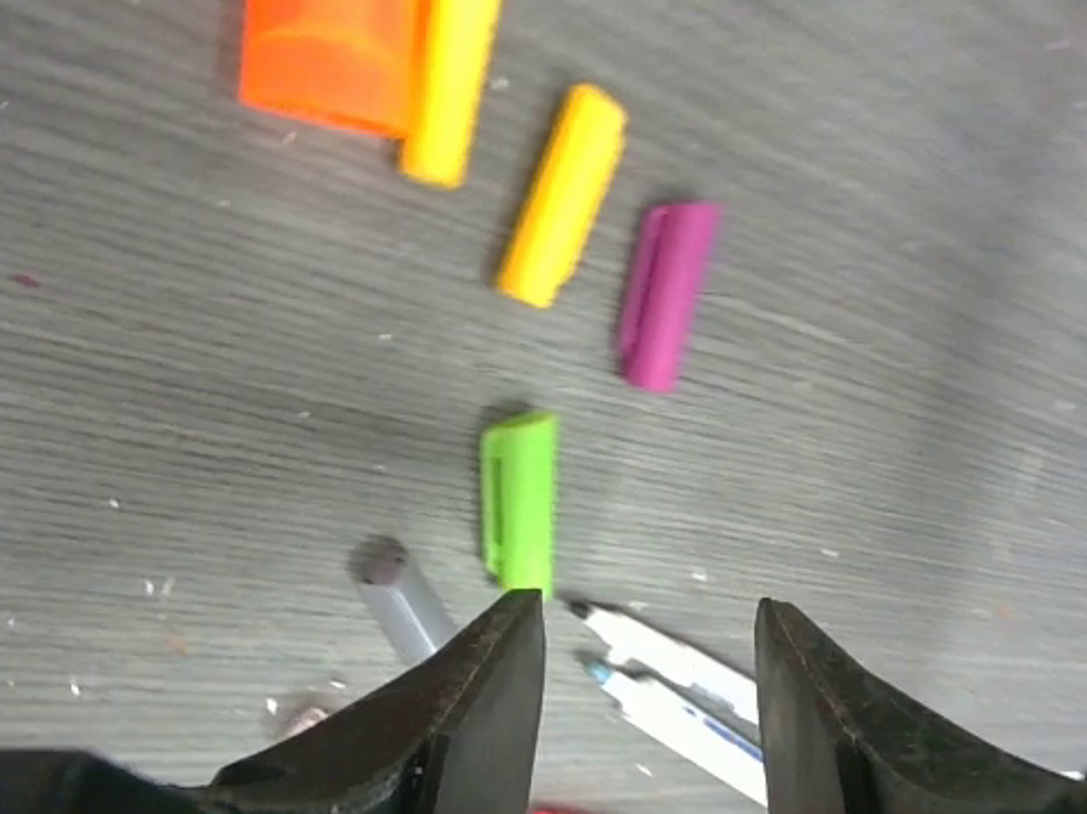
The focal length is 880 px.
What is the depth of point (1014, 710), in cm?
32.2
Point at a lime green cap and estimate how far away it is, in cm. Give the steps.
Location: (521, 444)
Edge pixels: (483, 505), (554, 505)
Span in the image = 554 - 483 = 71 px
Actual span ~ 1.5 cm
Depth = focal length * actual span / span in the image = 880 * 1.5 / 71 = 18.6 cm
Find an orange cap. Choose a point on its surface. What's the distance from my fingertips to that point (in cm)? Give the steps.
Where the fingertips would meet: at (646, 615), depth ~ 14.9 cm
Orange cap: at (329, 43), depth ~ 13.8 cm
Forward = object depth - fingertip depth = 13.8 - 14.9 = -1.1 cm
Right of the fingertips ~ -5.1 cm
Down from the fingertips ~ -9.3 cm
Distance = sqrt(forward**2 + right**2 + down**2) = sqrt((-1.1)**2 + (-5.1)**2 + (-9.3)**2) = 10.7 cm
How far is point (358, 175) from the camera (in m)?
0.158
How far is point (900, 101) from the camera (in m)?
0.216
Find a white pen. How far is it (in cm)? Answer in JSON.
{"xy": [681, 663], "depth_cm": 22.6}
